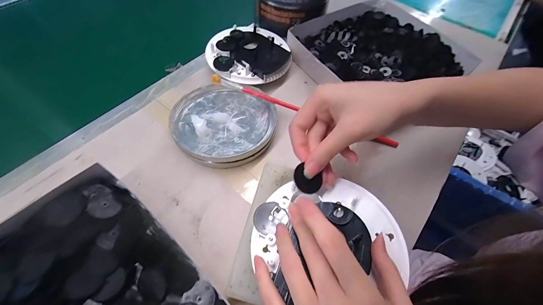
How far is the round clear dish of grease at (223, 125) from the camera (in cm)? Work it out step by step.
Edges: (168, 124), (276, 124)
True size ≈ 13.7 cm
Size in the image = 276 − 168 = 108 px
Focal length ≈ 230 px
Distance from the camera = focal length × true size / size in the image = 230 × 13.7 / 108 = 29.2 cm
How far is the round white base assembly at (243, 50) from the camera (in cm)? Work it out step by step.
Edges: (205, 54), (291, 54)
True size ≈ 13.0 cm
Size in the image = 291 − 205 = 86 px
Distance from the camera = focal length × true size / size in the image = 230 × 13.0 / 86 = 34.8 cm
